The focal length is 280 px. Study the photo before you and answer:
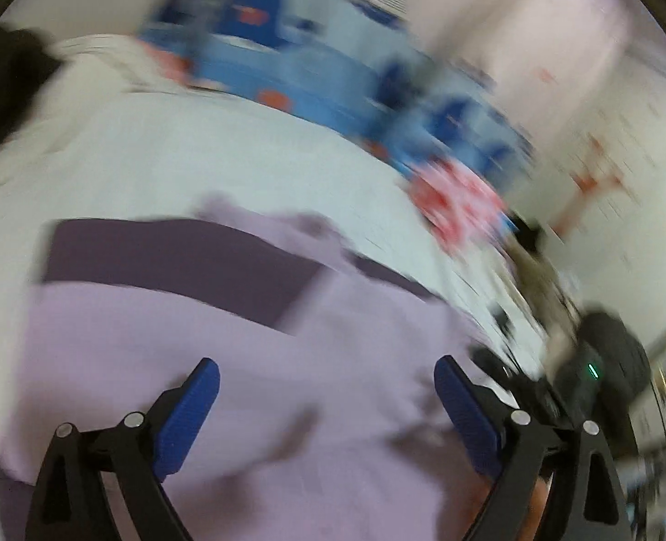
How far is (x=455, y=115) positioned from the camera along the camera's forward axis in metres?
0.824

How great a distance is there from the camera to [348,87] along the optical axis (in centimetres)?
78.4

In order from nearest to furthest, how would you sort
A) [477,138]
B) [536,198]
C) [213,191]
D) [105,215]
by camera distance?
[105,215]
[213,191]
[477,138]
[536,198]

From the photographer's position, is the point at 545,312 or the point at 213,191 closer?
the point at 213,191

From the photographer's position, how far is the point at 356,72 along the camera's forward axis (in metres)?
0.749

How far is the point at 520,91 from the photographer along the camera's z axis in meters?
0.823

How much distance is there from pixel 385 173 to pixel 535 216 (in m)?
1.138

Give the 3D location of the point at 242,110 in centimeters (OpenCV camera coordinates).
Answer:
(-23.4, -42.4, 62.4)

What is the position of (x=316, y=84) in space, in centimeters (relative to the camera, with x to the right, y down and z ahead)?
(-4.7, -58.4, 73.8)

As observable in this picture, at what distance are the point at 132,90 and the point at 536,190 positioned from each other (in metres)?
1.864

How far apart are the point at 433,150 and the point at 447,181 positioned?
24.2 centimetres

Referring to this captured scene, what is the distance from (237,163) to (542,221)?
5.178 ft

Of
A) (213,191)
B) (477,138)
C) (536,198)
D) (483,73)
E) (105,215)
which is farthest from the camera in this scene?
(536,198)

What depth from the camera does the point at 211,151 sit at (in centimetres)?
47.3

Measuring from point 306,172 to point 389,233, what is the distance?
227mm

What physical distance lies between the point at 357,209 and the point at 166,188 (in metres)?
0.391

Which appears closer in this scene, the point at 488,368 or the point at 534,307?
the point at 488,368

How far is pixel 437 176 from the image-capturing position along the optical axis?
0.741m

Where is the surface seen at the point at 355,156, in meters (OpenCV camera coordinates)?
(0.064, -0.324, 0.751)

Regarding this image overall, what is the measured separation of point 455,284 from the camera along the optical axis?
615 mm

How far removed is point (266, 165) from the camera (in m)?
0.536

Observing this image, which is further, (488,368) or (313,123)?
(313,123)

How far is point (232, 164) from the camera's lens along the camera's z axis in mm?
486
